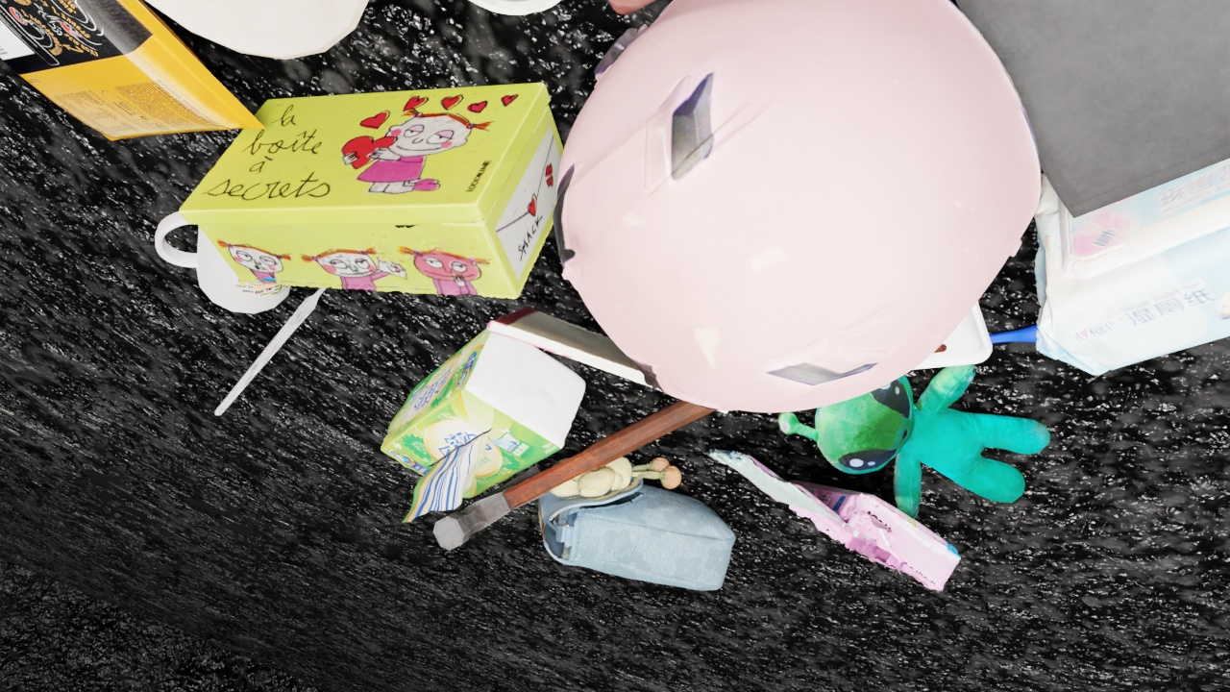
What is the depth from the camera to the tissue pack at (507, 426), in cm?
79.3
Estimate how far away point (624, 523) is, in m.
0.789
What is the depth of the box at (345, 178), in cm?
57.1
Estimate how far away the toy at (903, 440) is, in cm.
65.6
